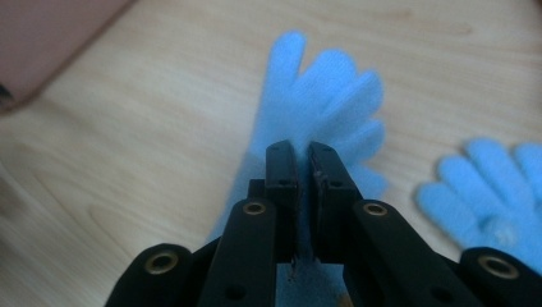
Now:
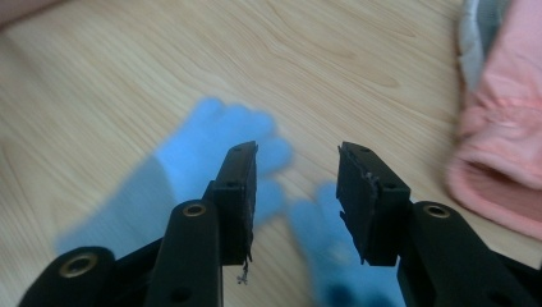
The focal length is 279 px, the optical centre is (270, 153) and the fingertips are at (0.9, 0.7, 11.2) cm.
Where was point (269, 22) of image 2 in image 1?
[305, 3]
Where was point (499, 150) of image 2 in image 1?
out of view
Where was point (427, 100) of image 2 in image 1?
[513, 36]
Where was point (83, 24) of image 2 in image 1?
[115, 62]
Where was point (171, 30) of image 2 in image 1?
[207, 41]
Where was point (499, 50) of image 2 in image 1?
out of view
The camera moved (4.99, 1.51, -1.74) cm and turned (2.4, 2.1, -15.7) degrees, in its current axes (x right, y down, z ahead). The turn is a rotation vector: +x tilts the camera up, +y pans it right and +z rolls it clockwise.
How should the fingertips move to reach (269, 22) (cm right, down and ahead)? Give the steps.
In image 1: (305, 3)
Lens distortion: small
With the camera's turn undone = (305, 3) rotated by (-2.4, -2.1, 15.7) degrees = (331, 32)
Disparity in x = 331 - 269 = 62 px
Pixels from centre = 331 - 270 = 61 px
Depth = (focal length * move right - pixels from centre * move ahead) / disparity = (279 * 4.99 - 61 * (-1.74)) / 62 = (1392.21 - (-106.14)) / 62 = 1498.35 / 62 = 24.2 cm
Right of the camera = (x - centre x) * depth / focal length = (269 - 270) * 24.2 / 279 = -0.1 cm
Down from the camera = (y - centre y) * depth / focal length = (22 - 153) * 24.2 / 279 = -11.4 cm
Offset = (right, down, depth) - fingertips = (-0.1, -11.4, 24.2) - (0.9, 0.7, 11.2) = (-1.0, -12.1, 13.0) cm
Between the fingers? no
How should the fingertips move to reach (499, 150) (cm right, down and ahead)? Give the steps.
In image 1: out of view, so can't triangulate
Depth ~ 14.2 cm
Right of the camera ~ 11.8 cm
Down from the camera ~ -0.1 cm
Offset = (right, down, depth) - fingertips = (11.8, -0.1, 14.2) - (0.9, 0.7, 11.2) = (10.9, -0.8, 3.0) cm
Between the fingers? no
